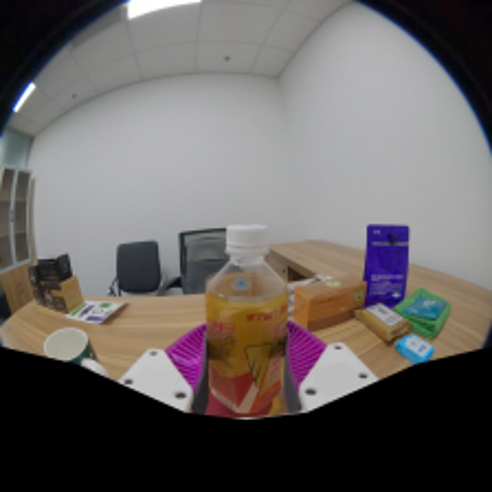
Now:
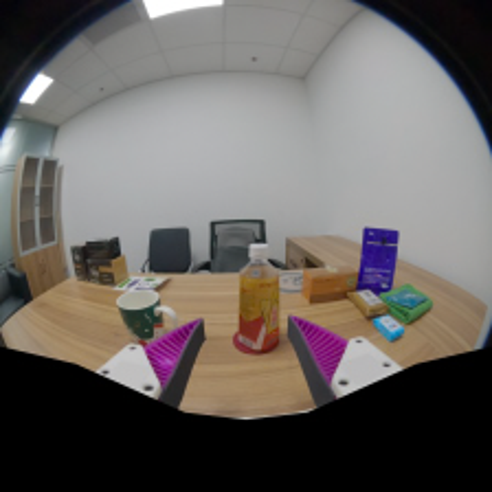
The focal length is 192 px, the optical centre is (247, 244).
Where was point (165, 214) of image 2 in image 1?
[132, 226]
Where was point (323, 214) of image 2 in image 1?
[302, 218]
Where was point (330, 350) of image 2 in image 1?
on the gripper
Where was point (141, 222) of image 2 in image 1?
[108, 237]
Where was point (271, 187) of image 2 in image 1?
[244, 192]
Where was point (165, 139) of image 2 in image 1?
[132, 145]
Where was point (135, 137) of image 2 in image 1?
[102, 145]
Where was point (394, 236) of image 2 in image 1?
[404, 232]
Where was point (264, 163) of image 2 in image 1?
[236, 167]
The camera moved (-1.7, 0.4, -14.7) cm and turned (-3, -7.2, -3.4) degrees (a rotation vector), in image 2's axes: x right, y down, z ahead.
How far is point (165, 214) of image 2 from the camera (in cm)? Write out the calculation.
In image 1: (132, 226)
Lens distortion: too large to triangulate
Depth by eye ≈ 165.8 cm
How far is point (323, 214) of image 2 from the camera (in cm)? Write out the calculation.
In image 1: (302, 218)
Lens distortion: too large to triangulate
Depth by eye ≈ 172.1 cm
